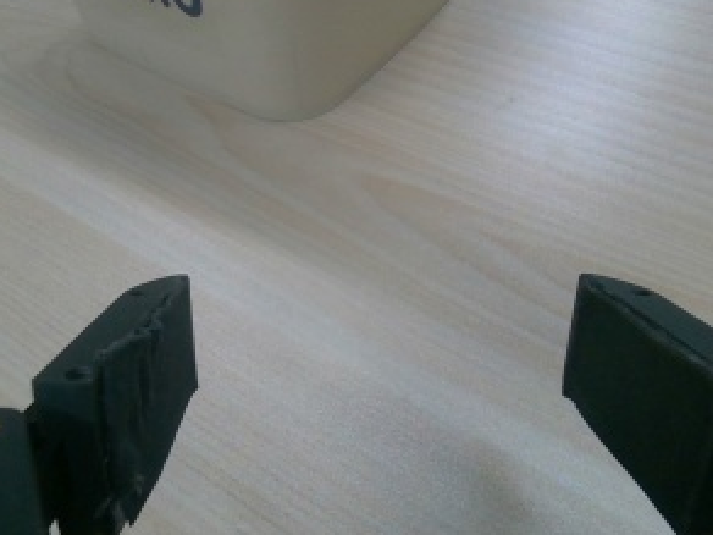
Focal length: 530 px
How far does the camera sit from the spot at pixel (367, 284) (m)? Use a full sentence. The depth of the spot at pixel (367, 284) is 0.163 meters.
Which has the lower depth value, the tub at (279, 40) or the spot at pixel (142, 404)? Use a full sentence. Between the tub at (279, 40) and the spot at pixel (142, 404), the one closer to the camera is the spot at pixel (142, 404).
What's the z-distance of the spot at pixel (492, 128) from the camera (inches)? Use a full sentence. The range from the camera to the spot at pixel (492, 128) is 7.9 inches.
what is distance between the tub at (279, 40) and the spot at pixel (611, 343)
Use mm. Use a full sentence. A string stretched from the tub at (279, 40) to the spot at pixel (611, 343) would measure 142 millimeters.
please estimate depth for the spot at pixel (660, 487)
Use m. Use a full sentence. The depth of the spot at pixel (660, 487) is 0.075 meters.
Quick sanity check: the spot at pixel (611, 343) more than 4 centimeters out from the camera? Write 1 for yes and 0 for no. 1
